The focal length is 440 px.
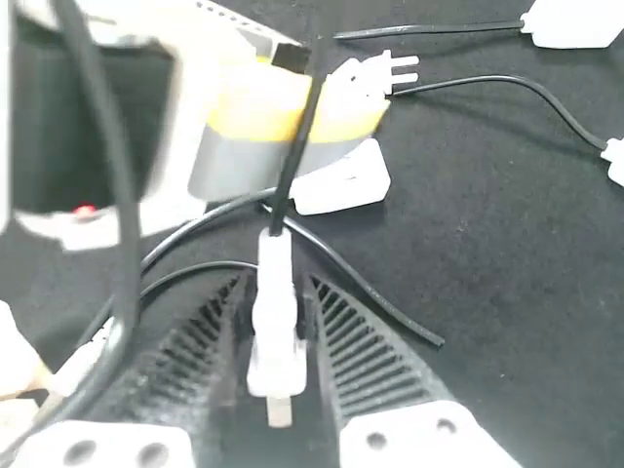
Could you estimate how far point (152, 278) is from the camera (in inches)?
8.77

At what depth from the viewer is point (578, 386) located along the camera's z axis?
205mm

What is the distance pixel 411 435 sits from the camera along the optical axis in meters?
0.074

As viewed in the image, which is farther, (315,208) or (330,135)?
(315,208)

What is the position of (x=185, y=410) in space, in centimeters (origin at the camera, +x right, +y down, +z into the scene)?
(-2.2, 3.3, 8.1)

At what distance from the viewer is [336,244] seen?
230 mm

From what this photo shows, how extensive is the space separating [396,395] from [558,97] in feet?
0.811

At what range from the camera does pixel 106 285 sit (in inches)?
8.72

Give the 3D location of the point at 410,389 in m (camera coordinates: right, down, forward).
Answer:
(0.020, 0.031, 0.085)

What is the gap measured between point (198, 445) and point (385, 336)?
0.147 ft

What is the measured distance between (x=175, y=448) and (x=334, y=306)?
52 mm

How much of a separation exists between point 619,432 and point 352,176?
168 mm

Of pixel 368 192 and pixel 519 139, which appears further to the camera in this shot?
pixel 519 139

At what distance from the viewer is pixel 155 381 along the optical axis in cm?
8.6

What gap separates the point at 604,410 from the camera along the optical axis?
0.658ft

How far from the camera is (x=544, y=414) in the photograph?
200 millimetres
